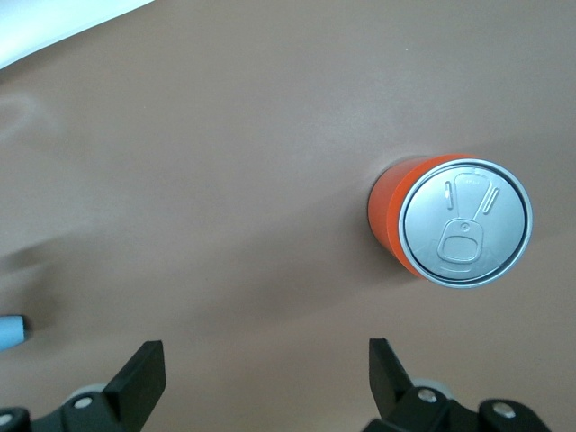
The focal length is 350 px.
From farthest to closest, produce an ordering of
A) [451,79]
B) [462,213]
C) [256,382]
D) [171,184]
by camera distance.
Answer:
[256,382], [171,184], [451,79], [462,213]

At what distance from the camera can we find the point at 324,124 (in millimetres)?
625

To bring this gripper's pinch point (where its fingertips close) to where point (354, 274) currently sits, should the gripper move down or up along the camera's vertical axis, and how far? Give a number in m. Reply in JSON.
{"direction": "down", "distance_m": 0.048}

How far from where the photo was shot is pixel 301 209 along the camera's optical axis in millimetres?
650

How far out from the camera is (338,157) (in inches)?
24.85

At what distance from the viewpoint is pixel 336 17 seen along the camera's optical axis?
59.8 cm

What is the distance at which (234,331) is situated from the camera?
27.39 inches

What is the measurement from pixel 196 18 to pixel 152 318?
57.8 cm

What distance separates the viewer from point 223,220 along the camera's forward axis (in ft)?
2.18

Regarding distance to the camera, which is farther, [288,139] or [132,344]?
[132,344]

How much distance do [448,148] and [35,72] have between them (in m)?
0.78

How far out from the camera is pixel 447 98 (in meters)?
0.60

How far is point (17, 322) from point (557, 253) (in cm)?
104.2

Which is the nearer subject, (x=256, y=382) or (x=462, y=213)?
(x=462, y=213)

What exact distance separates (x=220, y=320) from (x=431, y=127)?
1.769 feet

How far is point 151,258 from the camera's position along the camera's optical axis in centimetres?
68.8

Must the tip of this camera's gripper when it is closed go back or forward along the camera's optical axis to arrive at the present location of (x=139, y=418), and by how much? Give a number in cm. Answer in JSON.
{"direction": "back", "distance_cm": 3.8}

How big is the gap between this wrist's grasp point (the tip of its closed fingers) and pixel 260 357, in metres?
0.58

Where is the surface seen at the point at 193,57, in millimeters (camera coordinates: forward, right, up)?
(626, -176, 290)

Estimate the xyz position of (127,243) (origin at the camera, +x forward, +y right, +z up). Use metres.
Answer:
(0.687, -0.323, -0.052)

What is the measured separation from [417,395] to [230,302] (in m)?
0.61

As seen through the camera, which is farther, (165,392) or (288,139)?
(165,392)

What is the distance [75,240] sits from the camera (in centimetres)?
69.6

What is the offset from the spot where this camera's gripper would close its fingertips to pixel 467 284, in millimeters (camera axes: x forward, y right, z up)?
(281, 239, -27)

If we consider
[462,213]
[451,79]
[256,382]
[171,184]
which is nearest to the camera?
[462,213]

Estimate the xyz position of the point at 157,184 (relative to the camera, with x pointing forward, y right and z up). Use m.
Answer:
(0.665, -0.255, 0.064)

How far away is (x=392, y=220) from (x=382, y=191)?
0.310 feet
